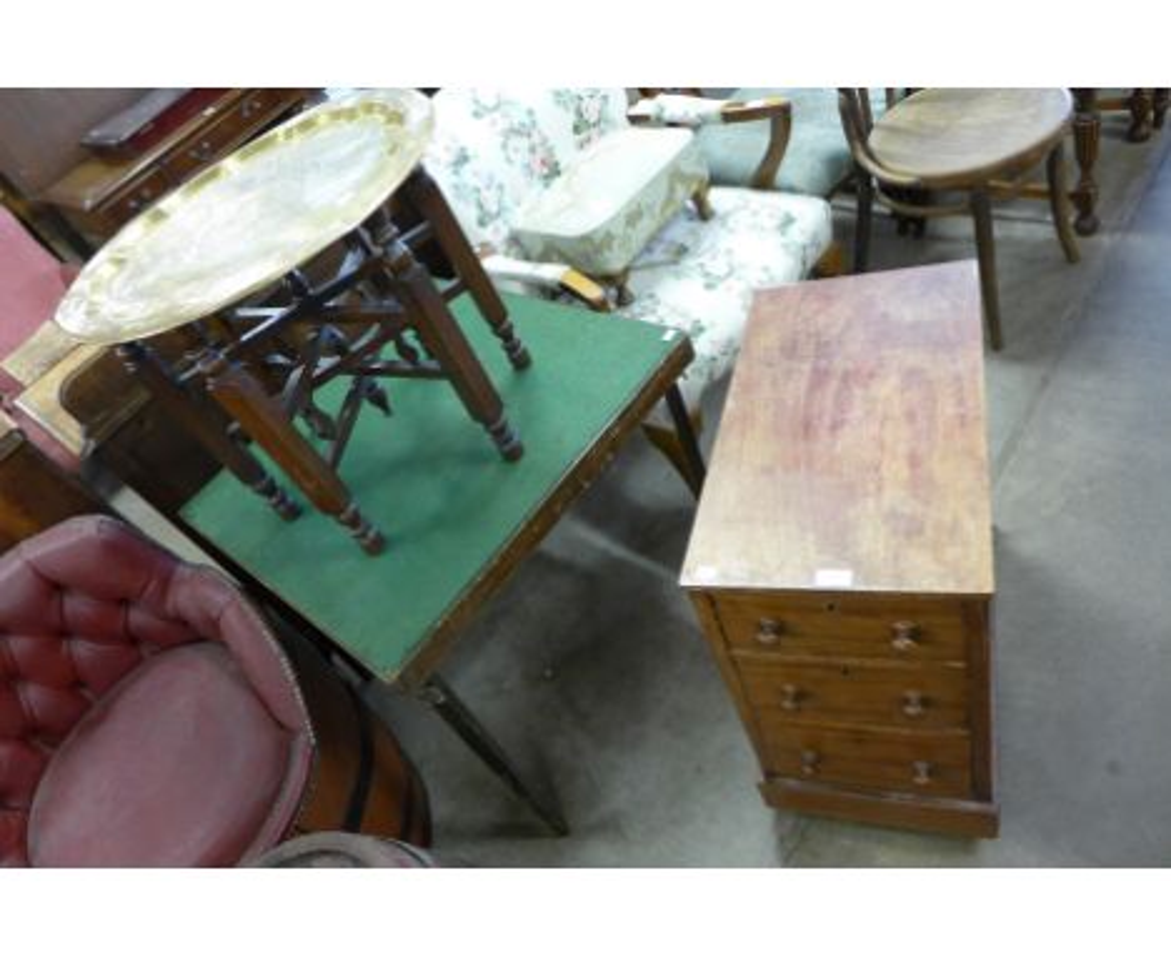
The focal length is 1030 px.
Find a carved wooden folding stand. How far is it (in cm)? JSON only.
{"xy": [294, 309], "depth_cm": 138.5}
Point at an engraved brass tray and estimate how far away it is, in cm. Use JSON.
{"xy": [251, 216], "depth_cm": 140.7}
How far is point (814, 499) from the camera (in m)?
1.367
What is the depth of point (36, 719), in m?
1.745
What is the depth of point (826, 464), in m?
1.401
